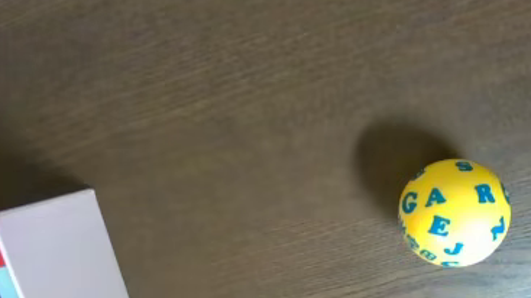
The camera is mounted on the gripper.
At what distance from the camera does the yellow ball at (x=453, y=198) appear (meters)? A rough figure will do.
0.26 meters.
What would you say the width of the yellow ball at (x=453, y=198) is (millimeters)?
62 millimeters.
